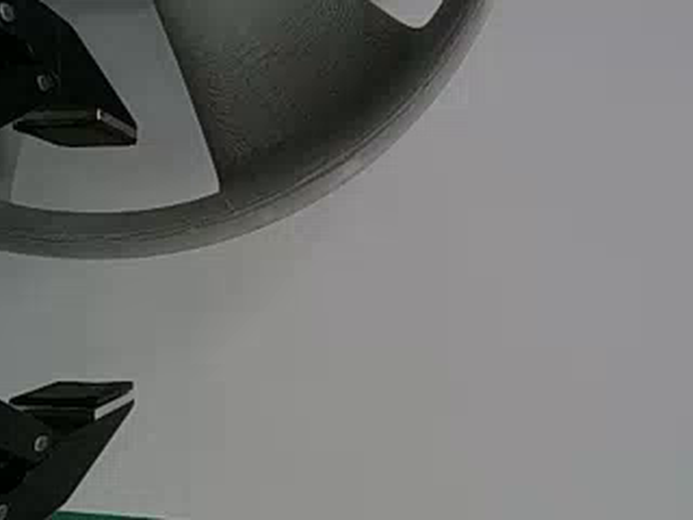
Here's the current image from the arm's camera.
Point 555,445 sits 10 inches from the camera.
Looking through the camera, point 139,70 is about 9 inches away.
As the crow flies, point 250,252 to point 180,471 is 5 inches.
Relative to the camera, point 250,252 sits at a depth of 9 inches.
